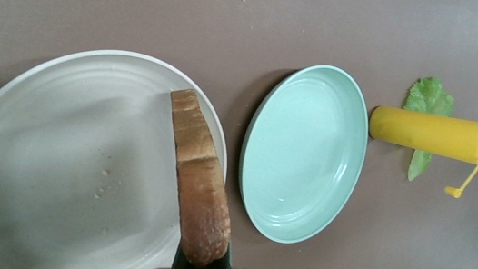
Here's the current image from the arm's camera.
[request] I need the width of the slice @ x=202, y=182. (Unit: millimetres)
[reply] About 17 millimetres.
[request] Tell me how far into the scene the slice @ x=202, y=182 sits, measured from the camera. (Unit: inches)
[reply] That's 5.2 inches.
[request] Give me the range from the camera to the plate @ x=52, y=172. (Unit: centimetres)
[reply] Looks like 24.7 centimetres.
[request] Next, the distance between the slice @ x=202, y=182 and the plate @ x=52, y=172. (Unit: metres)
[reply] They're about 0.161 metres apart.
